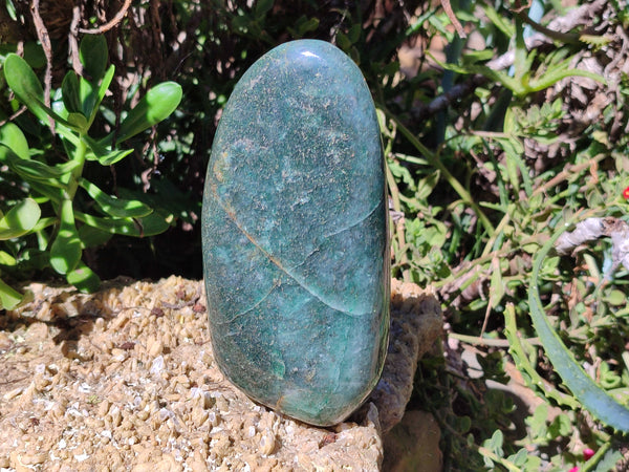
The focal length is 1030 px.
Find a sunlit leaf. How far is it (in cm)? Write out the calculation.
Pixel: (150, 110)
Endpoints: (108, 143), (179, 85)
Size in the image = √((179 - 108)² + (143 - 85)²) = 92 px
True size ≈ 4.3 cm
Distance = focal length · true size / size in the image = 1030 · 4.3 / 92 = 48.1 cm
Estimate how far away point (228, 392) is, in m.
0.473
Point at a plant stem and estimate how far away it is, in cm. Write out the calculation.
Pixel: (442, 170)
Endpoints: (382, 104), (493, 234)
Size in the image = √((493 - 382)² + (234 - 104)²) = 171 px
True size ≈ 10.4 cm
Distance = focal length · true size / size in the image = 1030 · 10.4 / 171 = 62.6 cm
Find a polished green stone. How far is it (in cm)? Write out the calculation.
Pixel: (299, 235)
Endpoints: (296, 43), (305, 421)
Size in the image = √((305 - 296)² + (421 - 43)²) = 378 px
True size ≈ 15.4 cm
Distance = focal length · true size / size in the image = 1030 · 15.4 / 378 = 42.0 cm
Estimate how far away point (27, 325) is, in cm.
50.8
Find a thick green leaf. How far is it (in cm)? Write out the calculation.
Pixel: (129, 224)
Endpoints: (77, 218), (169, 226)
Size in the image = √((169 - 77)² + (226 - 218)²) = 92 px
True size ≈ 4.6 cm
Distance = focal length · true size / size in the image = 1030 · 4.6 / 92 = 51.5 cm
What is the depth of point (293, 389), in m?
0.443
